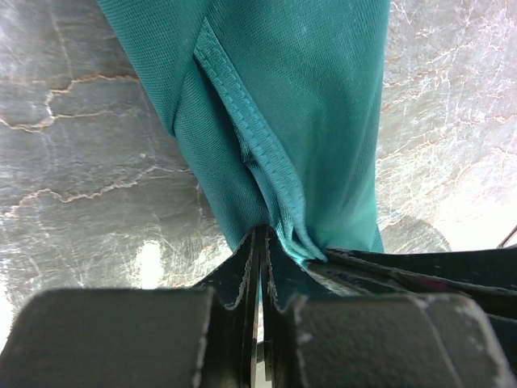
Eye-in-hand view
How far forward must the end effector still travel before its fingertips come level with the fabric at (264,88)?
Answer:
0.6 inches
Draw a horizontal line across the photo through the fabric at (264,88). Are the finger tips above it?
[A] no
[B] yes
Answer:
[A] no
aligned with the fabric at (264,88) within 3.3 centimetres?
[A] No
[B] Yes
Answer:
[A] No
